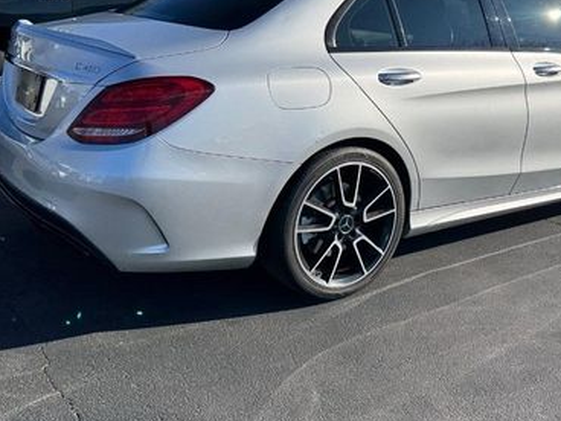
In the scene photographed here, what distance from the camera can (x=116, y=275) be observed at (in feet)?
12.5

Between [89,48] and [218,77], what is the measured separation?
600mm

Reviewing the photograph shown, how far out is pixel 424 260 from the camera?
4063 millimetres

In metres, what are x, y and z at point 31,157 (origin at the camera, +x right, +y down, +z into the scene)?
(-1.06, -0.23, 3.23)

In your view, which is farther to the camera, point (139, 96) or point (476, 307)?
point (476, 307)

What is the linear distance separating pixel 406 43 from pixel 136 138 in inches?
58.1

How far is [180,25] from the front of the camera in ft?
11.2

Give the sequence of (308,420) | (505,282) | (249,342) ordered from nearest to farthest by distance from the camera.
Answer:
(308,420)
(249,342)
(505,282)

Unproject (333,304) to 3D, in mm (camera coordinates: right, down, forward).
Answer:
(253, 444, 3536)

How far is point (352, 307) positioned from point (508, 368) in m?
0.80

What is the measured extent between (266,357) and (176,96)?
1117mm

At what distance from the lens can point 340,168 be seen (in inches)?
132

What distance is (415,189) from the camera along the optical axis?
3.65 m

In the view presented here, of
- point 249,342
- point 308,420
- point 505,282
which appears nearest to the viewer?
point 308,420

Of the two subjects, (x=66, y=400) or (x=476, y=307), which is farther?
(x=476, y=307)

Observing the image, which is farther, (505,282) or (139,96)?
(505,282)

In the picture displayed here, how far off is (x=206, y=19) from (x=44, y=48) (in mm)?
731

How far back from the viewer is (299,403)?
110 inches

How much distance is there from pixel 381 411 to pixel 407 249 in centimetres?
161

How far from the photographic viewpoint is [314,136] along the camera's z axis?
3166 mm

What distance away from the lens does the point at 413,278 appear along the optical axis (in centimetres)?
382

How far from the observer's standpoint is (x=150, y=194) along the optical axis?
2.91 meters

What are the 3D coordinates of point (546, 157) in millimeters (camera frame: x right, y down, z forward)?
(1532, -300, 4129)
